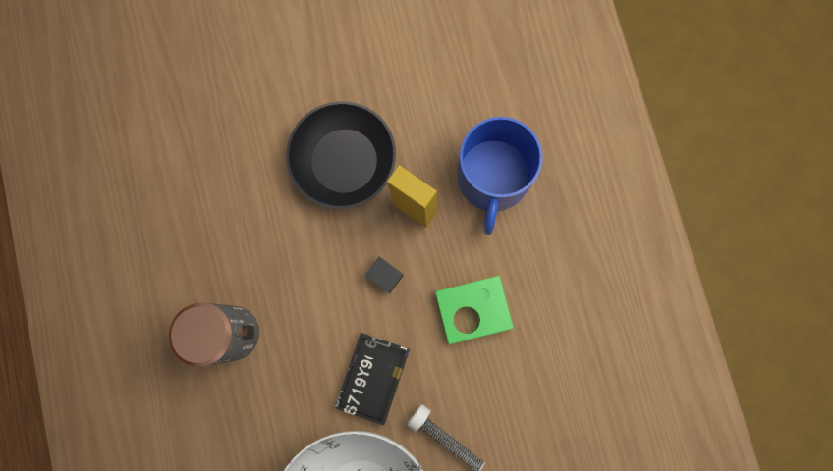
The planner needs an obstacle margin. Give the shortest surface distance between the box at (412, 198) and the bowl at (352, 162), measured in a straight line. 2 cm
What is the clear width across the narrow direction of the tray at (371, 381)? 5 cm
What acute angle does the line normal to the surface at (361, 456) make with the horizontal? 50°
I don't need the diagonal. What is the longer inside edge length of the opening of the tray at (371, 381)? 9 cm
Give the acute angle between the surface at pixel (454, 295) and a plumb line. 90°
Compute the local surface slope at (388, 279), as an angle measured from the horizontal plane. 0°
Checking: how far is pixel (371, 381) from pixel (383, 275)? 13 cm
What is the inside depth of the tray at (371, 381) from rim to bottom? 1 cm
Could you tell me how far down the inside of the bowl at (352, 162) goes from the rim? 3 cm
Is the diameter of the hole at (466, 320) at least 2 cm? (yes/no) yes
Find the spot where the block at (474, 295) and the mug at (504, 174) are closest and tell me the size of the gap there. 5 cm
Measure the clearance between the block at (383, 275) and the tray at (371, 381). 6 cm
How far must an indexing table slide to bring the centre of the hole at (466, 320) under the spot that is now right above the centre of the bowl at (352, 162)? 25 cm
